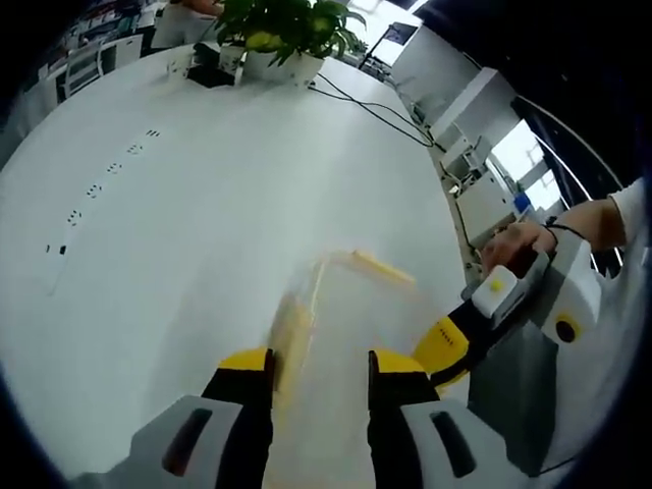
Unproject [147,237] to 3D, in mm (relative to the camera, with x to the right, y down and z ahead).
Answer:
(-171, -14, 158)

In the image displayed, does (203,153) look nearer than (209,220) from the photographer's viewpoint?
No

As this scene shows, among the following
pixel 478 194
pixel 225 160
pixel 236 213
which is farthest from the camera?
pixel 478 194

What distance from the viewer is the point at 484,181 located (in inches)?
84.00

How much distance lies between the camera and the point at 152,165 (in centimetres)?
19.0

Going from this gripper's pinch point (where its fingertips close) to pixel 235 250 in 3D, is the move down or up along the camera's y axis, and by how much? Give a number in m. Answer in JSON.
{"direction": "up", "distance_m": 0.053}

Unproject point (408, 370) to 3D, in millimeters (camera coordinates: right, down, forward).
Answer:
(39, 53, 81)

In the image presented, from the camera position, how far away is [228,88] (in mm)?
343

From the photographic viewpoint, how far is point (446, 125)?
336.5cm

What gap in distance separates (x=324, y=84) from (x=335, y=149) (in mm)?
449

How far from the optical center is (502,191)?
1.815 meters

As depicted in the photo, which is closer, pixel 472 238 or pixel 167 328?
pixel 167 328

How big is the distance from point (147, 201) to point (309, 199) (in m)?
0.199

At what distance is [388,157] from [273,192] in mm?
317

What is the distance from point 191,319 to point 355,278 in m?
0.174

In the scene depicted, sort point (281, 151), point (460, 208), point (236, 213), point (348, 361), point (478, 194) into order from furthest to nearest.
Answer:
1. point (460, 208)
2. point (478, 194)
3. point (281, 151)
4. point (236, 213)
5. point (348, 361)

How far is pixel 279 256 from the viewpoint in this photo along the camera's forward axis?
21.3 centimetres

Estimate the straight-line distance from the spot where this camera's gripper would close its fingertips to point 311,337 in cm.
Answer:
6.9

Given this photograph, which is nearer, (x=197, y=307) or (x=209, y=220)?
(x=197, y=307)

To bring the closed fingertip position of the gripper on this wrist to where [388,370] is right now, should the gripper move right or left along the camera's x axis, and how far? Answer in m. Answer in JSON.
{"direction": "right", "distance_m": 0.032}

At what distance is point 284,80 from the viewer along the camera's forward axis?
1.367ft

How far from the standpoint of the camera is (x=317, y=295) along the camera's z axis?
21.1 cm

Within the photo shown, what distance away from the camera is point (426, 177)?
0.487 meters

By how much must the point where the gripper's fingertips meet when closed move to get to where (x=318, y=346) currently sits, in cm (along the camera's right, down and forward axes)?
(-0.1, 3.6, 6.1)

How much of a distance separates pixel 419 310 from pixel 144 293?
0.312 meters

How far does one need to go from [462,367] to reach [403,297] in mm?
138

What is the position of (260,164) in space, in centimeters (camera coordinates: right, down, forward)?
(-8.3, -11.7, 26.3)
